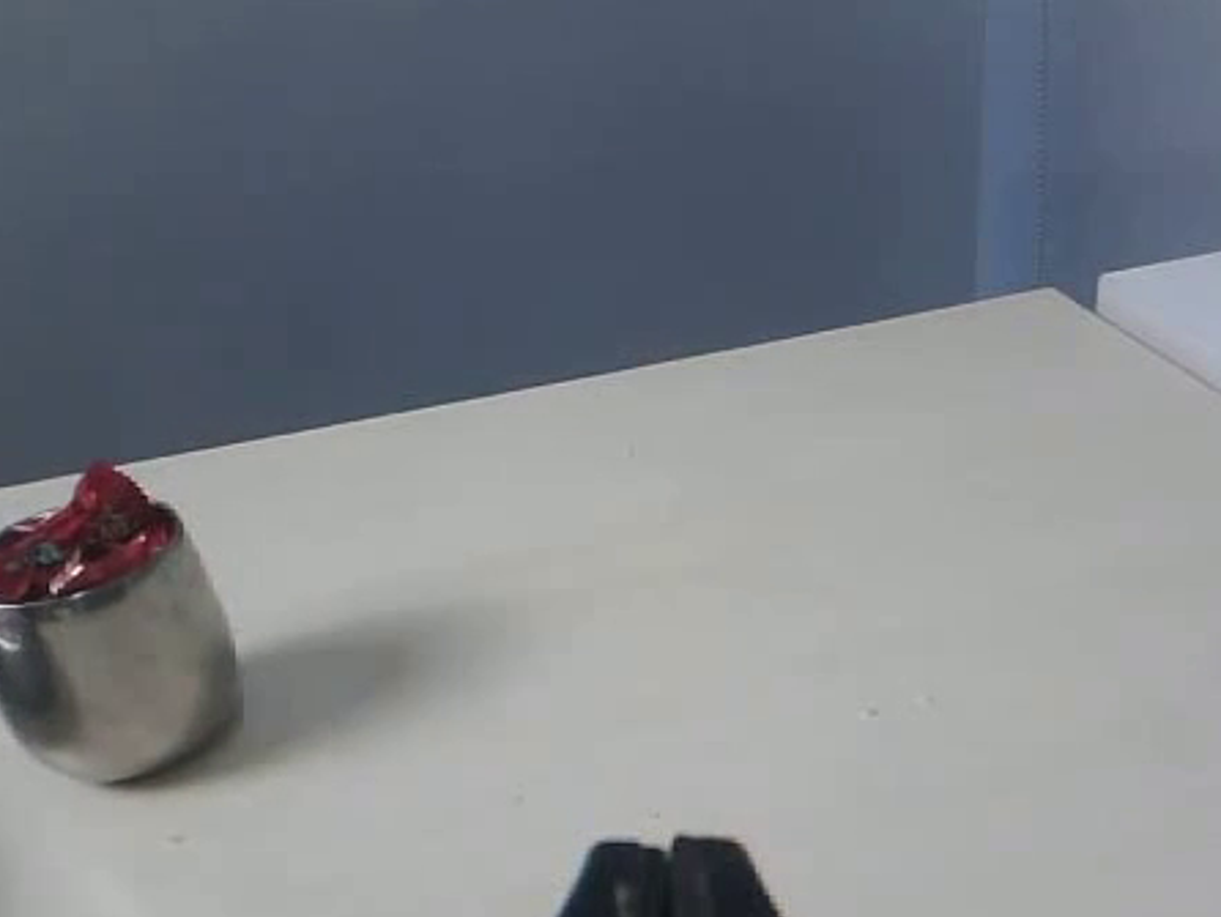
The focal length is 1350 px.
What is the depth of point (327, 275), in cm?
86.7
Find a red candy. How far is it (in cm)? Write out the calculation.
Location: (64, 551)
Edge pixels: (4, 600), (144, 494)
Span in the image = √((144 − 4)² + (600 − 494)²) = 176 px
True span ≈ 5.5 cm
Depth = focal length × true span / span in the image = 1350 × 5.5 / 176 = 42.2 cm
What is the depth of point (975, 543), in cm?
50.7
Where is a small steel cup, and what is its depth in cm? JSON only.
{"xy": [113, 680], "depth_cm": 41.3}
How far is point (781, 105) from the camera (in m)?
0.90
